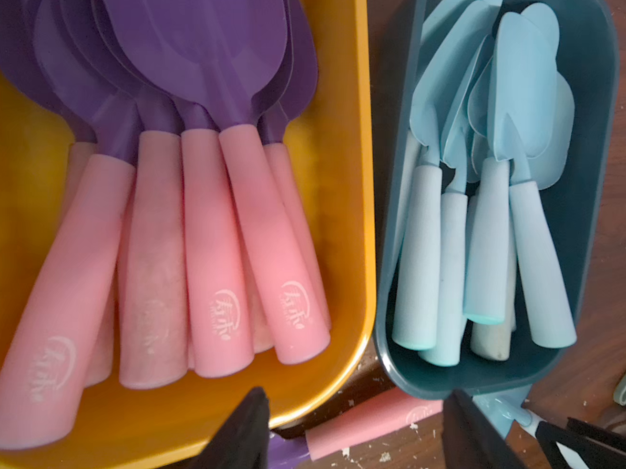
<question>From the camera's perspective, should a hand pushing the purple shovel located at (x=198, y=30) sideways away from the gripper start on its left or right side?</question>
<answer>Right</answer>
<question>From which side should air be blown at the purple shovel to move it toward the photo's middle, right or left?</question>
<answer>Left</answer>
